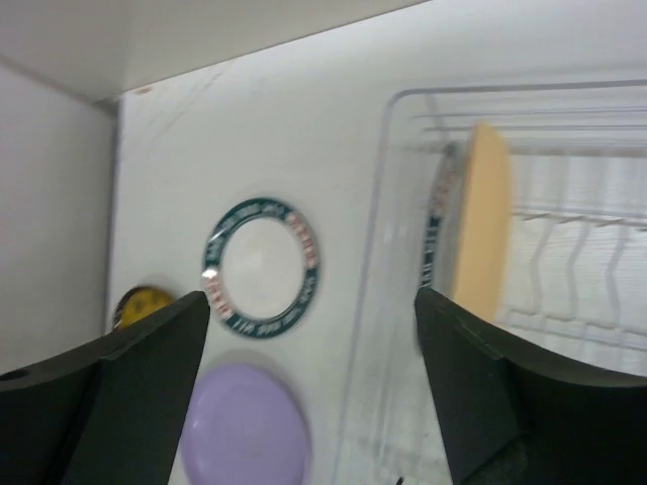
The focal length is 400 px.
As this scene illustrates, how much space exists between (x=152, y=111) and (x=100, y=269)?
315mm

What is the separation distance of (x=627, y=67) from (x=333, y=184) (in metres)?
0.312

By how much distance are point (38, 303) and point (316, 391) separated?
495 millimetres

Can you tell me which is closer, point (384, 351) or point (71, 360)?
point (71, 360)

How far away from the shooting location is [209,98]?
598 millimetres

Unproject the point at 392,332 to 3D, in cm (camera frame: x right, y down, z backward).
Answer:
(7.4, 9.7, -44.2)

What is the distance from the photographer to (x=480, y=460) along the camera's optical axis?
0.087 meters

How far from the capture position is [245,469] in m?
0.502

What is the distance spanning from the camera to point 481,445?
0.281 ft

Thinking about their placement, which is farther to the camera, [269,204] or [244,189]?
[244,189]

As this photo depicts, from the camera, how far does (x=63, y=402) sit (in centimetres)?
6.6

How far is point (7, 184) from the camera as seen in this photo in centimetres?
61.3

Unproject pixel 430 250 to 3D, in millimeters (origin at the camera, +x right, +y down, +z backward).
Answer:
(111, 5, -422)

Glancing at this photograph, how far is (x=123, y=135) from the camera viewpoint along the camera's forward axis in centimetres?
68.0

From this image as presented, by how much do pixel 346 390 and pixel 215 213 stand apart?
300mm

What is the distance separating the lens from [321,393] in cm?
47.2

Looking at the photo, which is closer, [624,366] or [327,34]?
[624,366]

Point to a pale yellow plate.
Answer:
(483,216)
